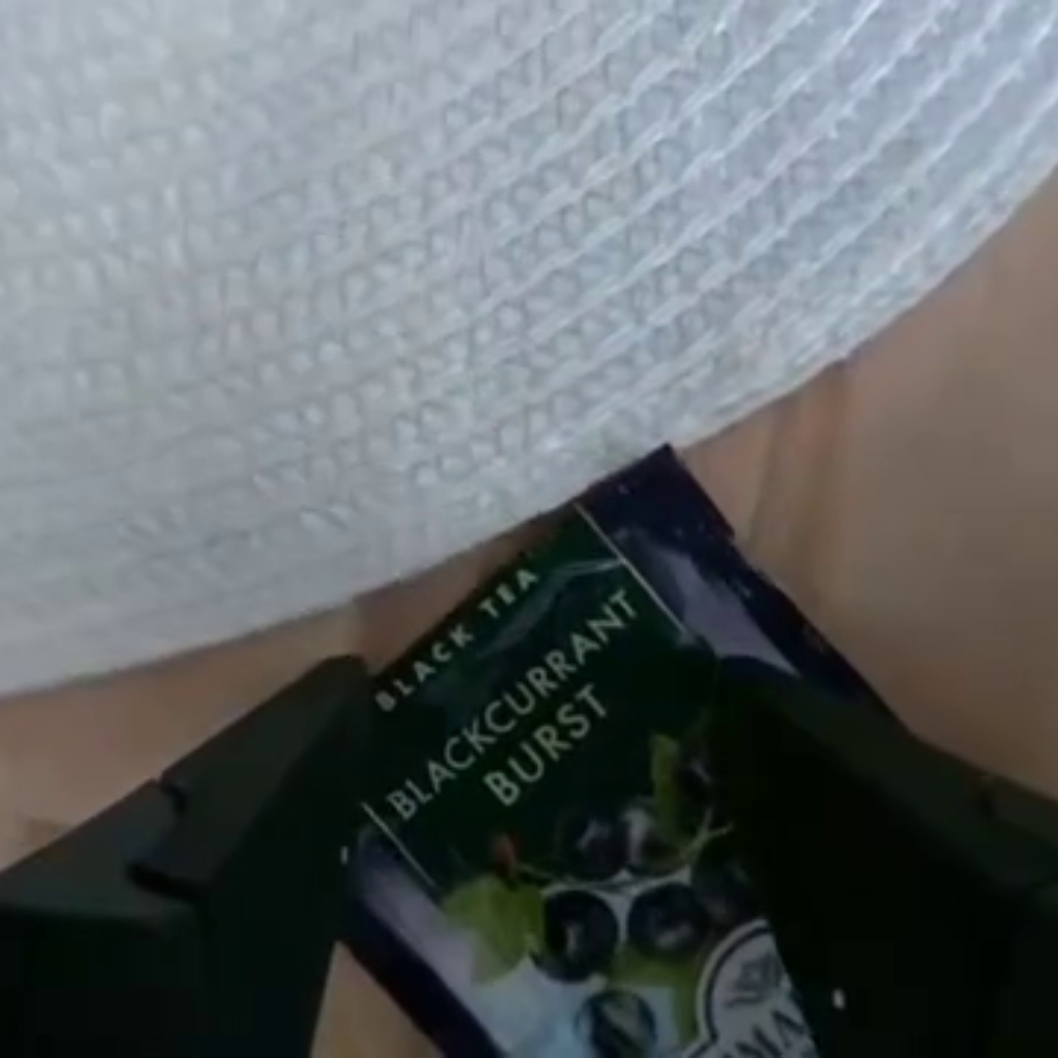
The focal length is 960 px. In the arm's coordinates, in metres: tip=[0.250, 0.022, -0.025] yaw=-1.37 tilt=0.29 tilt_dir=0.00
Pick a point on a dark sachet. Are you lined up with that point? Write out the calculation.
Dark sachet: pixel (559, 936)
Where the gripper would land: (553, 693)
Offset right in the image: about 0.000 m
Offset up in the image: about -0.022 m
Image right, in the arm's axes = (cos(yaw), sin(yaw)) = (cos(-1.37), sin(-1.37)) = (0.199, -0.980)
Image up, in the arm's axes = (-sin(yaw), cos(yaw)) = (0.980, 0.199)
Move = offset right * image right + offset up * image up = 0.000 * (0.199, -0.980) + (-0.022) * (0.980, 0.199) = (-0.022, -0.004) m
Target = tip + move = (0.250, 0.022) + (-0.022, -0.004) = (0.228, 0.018) m
Distance to move = sqrt((-0.022)^2 + (-0.004)^2) = 0.022 m
Lined up (within 0.02 m)? 0.022 >= 0.02, so no
